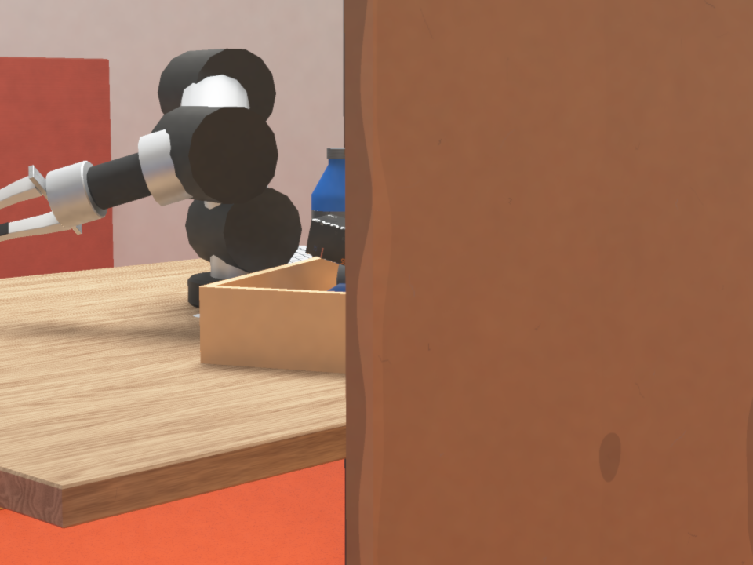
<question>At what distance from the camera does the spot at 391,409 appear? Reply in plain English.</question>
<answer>Depth: 0.79 m.</answer>
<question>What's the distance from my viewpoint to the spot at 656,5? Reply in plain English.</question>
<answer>Its depth is about 0.93 m.</answer>
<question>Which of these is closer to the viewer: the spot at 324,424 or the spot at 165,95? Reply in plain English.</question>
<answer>Closer: the spot at 324,424</answer>
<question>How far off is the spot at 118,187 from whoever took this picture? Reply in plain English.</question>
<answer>Roughly 1.64 m.</answer>
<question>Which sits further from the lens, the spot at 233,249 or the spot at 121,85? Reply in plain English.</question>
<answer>My answer is the spot at 121,85.</answer>
